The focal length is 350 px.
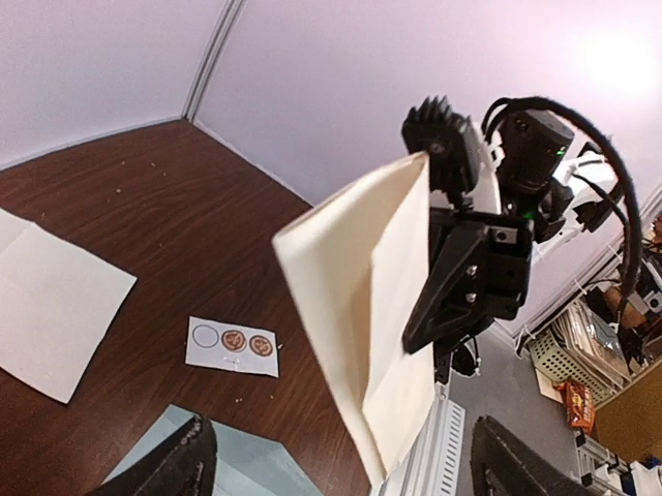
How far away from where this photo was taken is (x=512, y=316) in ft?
0.695

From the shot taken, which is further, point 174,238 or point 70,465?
point 174,238

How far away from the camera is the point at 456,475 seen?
1.343 feet

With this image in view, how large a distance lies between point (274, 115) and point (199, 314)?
0.525m

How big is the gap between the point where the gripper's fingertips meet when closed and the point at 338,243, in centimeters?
6.4

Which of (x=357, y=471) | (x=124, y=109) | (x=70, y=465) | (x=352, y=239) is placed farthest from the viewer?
(x=124, y=109)

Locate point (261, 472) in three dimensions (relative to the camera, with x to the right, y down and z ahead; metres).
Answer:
(-0.081, 0.219, 0.304)

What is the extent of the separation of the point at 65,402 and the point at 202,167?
1.684 ft

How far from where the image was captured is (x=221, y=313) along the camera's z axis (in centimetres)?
43.1

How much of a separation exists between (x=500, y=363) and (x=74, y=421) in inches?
29.08

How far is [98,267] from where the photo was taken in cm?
36.6

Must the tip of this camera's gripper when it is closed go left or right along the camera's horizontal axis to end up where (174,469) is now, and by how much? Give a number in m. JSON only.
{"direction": "left", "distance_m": 0.041}

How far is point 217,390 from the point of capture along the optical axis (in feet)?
1.153

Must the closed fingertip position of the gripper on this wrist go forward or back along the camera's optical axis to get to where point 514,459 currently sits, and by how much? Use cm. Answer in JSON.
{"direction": "back", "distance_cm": 2.7}

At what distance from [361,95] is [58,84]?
0.583 metres

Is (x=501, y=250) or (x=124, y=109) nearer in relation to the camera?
(x=501, y=250)

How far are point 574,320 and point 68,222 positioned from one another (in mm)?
992

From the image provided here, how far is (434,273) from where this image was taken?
0.188 metres

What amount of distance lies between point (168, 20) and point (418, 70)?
0.517m

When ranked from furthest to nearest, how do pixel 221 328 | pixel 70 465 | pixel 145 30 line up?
pixel 145 30
pixel 221 328
pixel 70 465

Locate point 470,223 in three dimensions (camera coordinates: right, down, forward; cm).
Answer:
(8.0, -2.1, 20.3)

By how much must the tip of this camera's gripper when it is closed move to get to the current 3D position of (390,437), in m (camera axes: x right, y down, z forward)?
(0.028, 0.051, 0.089)

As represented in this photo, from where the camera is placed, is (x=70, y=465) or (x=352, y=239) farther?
(x=70, y=465)

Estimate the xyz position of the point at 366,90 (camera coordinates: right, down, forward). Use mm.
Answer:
(54, -348, 663)

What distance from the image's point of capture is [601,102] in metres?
0.510

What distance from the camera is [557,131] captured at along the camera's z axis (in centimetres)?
20.9

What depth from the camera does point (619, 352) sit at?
703 millimetres
